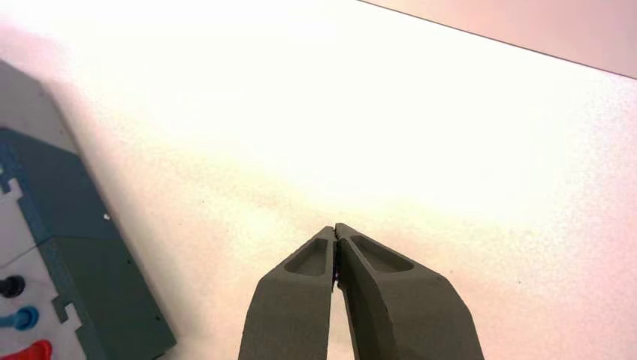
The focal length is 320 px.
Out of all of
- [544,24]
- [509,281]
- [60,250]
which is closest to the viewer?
[60,250]

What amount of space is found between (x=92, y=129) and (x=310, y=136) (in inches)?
8.68

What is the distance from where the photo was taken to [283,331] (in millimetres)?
70

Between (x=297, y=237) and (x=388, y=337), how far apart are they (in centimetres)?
21.1

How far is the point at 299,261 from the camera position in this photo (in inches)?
3.78

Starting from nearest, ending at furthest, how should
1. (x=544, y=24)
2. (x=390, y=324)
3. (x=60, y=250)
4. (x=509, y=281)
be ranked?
(x=390, y=324) < (x=60, y=250) < (x=509, y=281) < (x=544, y=24)

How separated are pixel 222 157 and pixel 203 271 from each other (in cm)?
10.5

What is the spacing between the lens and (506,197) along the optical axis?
0.916ft

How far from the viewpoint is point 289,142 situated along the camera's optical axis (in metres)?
0.304

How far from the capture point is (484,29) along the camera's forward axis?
0.320 meters

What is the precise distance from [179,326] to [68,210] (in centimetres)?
12.7

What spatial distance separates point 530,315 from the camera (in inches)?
10.02

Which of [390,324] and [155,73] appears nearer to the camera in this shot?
[390,324]

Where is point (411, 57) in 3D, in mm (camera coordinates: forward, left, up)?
(321, -95, 122)

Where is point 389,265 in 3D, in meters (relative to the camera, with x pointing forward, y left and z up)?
(0.094, -0.021, -0.026)

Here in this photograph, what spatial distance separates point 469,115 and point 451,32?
0.094m

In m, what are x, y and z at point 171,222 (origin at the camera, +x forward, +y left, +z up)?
(0.290, 0.132, -0.040)

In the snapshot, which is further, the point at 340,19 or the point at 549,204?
the point at 340,19

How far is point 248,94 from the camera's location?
0.320 m

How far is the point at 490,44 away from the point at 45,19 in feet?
1.597

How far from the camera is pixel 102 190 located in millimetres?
301

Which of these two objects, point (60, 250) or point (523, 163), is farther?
point (523, 163)

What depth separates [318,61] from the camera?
1.067 feet
